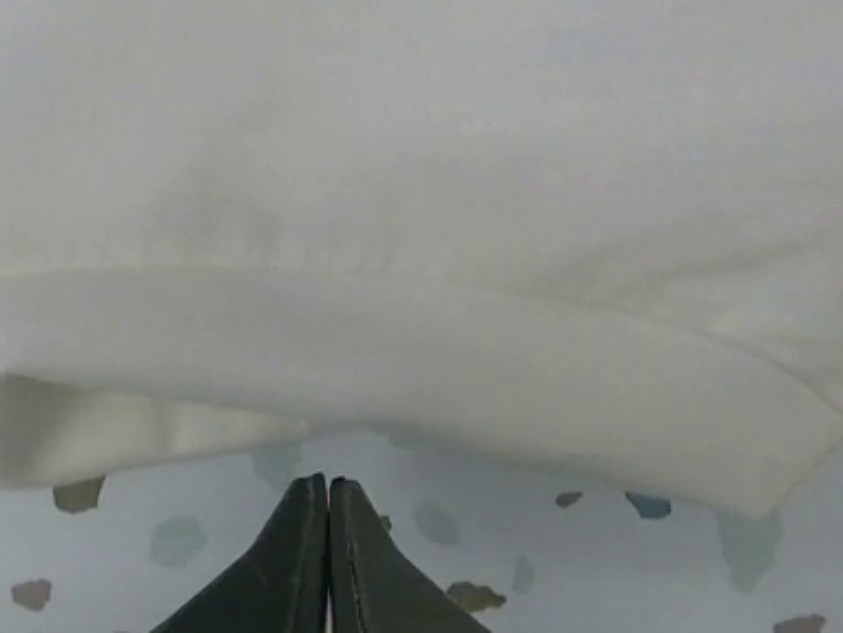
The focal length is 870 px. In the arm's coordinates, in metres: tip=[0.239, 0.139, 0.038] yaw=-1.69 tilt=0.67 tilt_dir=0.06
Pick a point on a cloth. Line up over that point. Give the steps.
Cloth: pixel (36, 171)
Spot straight below the gripper: (350, 453)
Offset right in the image ≈ -0.060 m
Offset up in the image ≈ 0.056 m
Image right, in the arm's axes = (cos(yaw), sin(yaw)) = (cos(-1.69), sin(-1.69)) = (-0.119, -0.993)
Image up, in the arm's axes = (-sin(yaw), cos(yaw)) = (0.993, -0.119)
Move = offset right · image right + offset up · image up = -0.060 · (-0.119, -0.993) + 0.056 · (0.993, -0.119) = (0.063, 0.053) m
Goal = tip + move = (0.239, 0.139) + (0.063, 0.053) = (0.302, 0.192) m
Distance to move = √(0.063² + 0.053²) = 0.082 m
Lined up before moving (within 0.02 m)? 0.082 ≥ 0.02, so no
